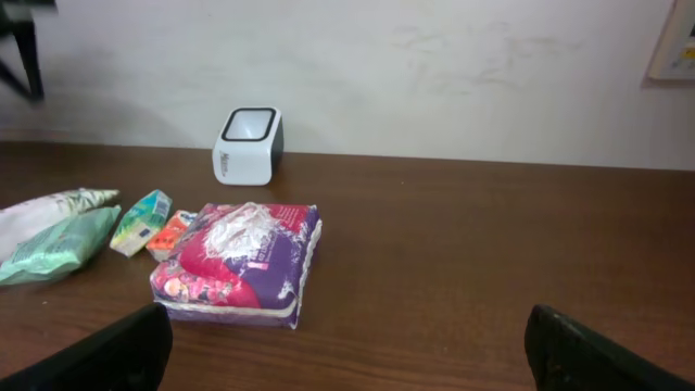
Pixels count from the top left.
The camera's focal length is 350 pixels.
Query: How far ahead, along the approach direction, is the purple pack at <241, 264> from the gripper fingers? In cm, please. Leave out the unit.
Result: 16.6
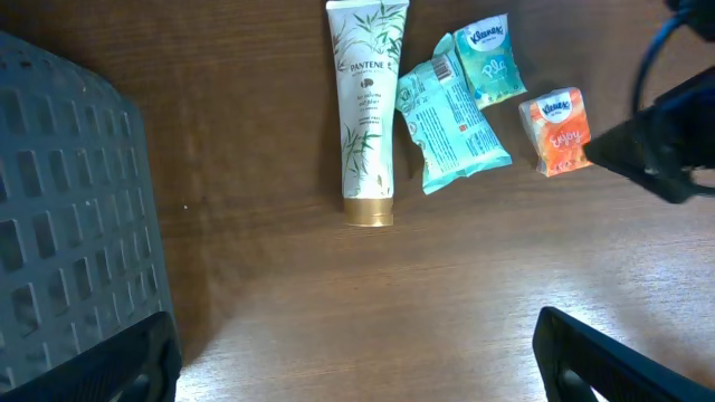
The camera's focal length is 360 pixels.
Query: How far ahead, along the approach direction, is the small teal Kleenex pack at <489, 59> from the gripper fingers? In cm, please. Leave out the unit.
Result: 27.6
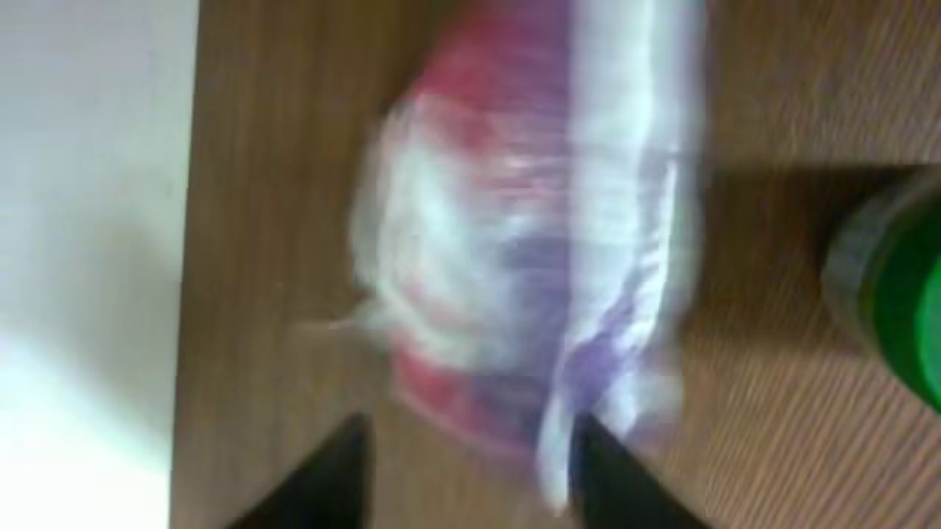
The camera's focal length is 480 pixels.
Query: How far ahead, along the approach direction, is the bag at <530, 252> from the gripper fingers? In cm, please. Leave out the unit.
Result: 13.1
